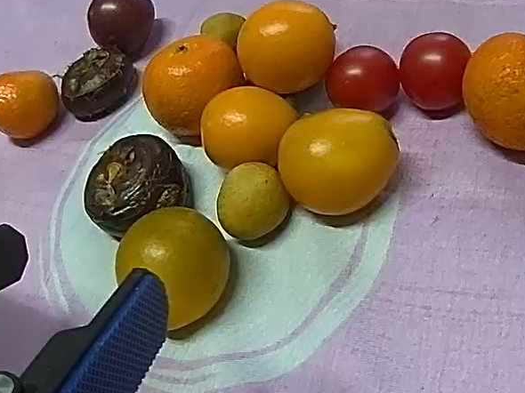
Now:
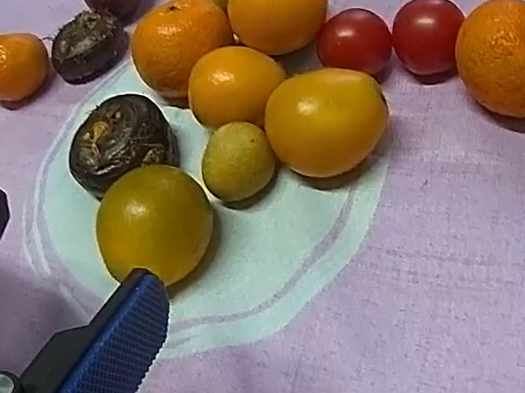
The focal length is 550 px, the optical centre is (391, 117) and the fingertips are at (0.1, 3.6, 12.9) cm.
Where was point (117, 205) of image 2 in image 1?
[136, 248]
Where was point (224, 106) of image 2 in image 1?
[237, 146]
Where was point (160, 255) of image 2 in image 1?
[179, 296]
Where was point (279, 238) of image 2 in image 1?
[295, 276]
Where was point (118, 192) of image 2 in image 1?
[136, 235]
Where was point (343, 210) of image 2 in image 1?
[357, 247]
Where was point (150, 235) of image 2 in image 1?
[170, 278]
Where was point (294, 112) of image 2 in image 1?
[307, 153]
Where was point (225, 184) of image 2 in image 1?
[241, 224]
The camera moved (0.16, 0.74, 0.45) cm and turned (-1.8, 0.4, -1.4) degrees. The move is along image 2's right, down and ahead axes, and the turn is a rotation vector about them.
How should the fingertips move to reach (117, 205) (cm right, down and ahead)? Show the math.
Same point in image 1: (136, 248)
Lens distortion: too large to triangulate
Estimated depth ≈ 15.4 cm
Right of the camera ≈ -8.5 cm
Down from the camera ≈ 2.7 cm
From the fingertips = (right, down, depth) − fingertips = (-8.5, 2.7, 15.4) − (0.1, 3.6, 12.9) = (-8.6, -0.9, 2.5) cm
Would the fingertips close on that exact spot? no
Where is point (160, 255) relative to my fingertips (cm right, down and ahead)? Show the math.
Same point in image 1: (179, 296)
Lens distortion: too large to triangulate
Estimated depth ≈ 15.0 cm
Right of the camera ≈ -6.9 cm
Down from the camera ≈ 4.1 cm
From the fingertips = (right, down, depth) − fingertips = (-6.9, 4.1, 15.0) − (0.1, 3.6, 12.9) = (-7.0, 0.5, 2.1) cm
Would the fingertips close on that exact spot? no
